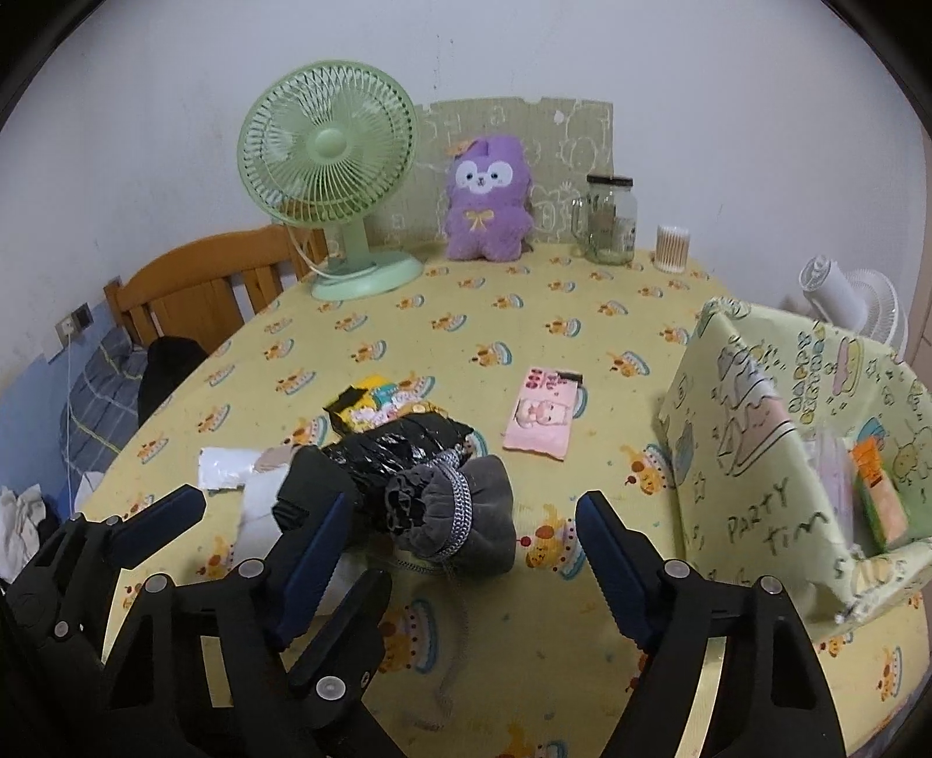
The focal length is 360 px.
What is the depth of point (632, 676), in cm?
10.6
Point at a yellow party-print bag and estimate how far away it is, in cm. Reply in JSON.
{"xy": [762, 375], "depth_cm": 9.7}
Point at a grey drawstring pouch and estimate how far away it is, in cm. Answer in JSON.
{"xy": [448, 511], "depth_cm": 13.2}
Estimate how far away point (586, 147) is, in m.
0.475
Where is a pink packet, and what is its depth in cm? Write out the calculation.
Pixel: (542, 417)
Edge pixels: (515, 406), (572, 418)
Size in the image = √((572 - 515)² + (418 - 406)²) = 58 px
Real size ≈ 3.9 cm
Depth = focal length × real size / size in the image = 360 × 3.9 / 58 = 24.2 cm
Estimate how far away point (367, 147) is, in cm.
32.5
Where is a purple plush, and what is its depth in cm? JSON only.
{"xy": [490, 219], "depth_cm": 48.7}
